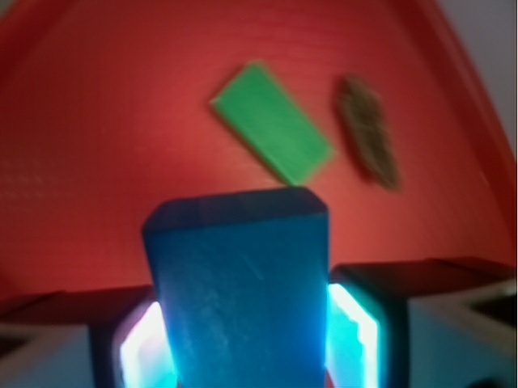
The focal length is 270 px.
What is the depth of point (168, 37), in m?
0.114
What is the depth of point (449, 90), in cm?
13.9
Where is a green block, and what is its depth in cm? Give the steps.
Location: (254, 104)
Endpoints: (233, 80), (316, 167)
Span in the image = sqrt((316 - 233)^2 + (167 - 80)^2) = 120 px
True span: about 5.6 cm
Depth = focal length * true span / span in the image = 270 * 5.6 / 120 = 12.6 cm
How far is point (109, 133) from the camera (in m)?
0.119
